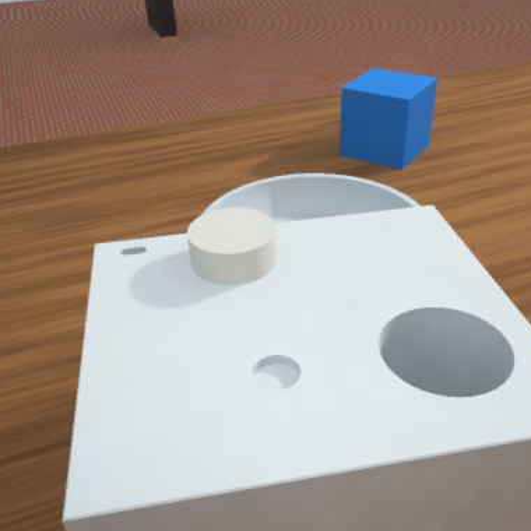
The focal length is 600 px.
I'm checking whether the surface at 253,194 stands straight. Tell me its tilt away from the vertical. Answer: Approximately 12°.
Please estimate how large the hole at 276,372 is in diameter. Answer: Approximately 0.014 m.
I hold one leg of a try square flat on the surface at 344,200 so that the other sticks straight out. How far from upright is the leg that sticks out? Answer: Approximately 67°.
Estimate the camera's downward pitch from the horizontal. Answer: Approximately 34°.
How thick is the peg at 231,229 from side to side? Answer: Approximately 0.030 m.
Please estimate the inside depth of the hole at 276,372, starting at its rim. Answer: Approximately 0.003 m.
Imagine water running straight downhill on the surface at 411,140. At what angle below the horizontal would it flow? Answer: Approximately 90°.
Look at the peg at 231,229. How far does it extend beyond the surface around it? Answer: Approximately 0.012 m.
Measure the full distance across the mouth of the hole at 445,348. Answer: Approximately 0.037 m.
